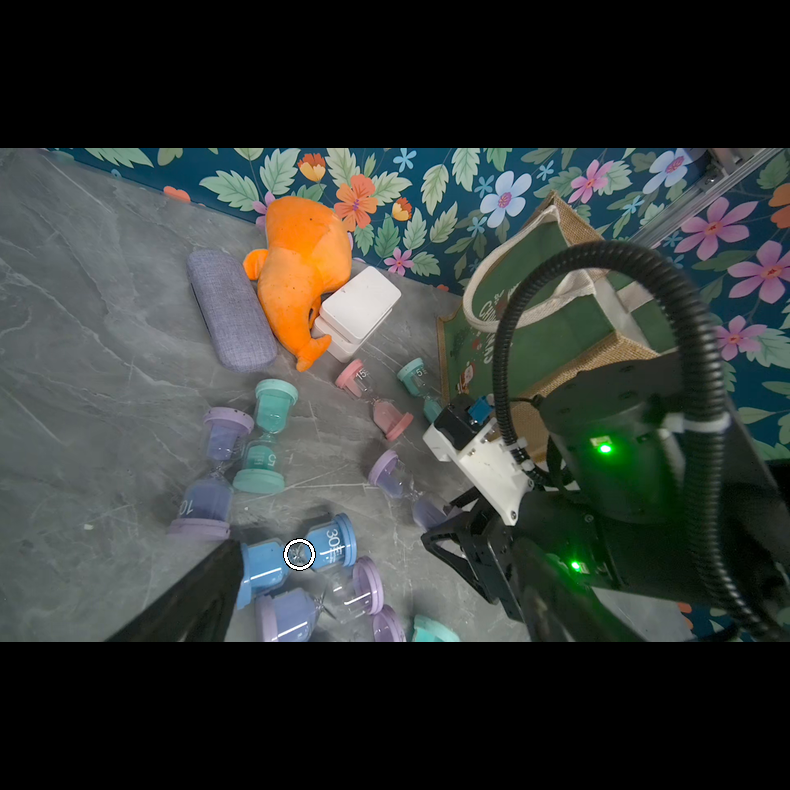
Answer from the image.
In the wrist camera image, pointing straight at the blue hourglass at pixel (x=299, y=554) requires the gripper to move down.
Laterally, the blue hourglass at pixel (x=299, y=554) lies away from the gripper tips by 72 mm to the left.
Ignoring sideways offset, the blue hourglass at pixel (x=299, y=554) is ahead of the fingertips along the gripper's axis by 97 mm.
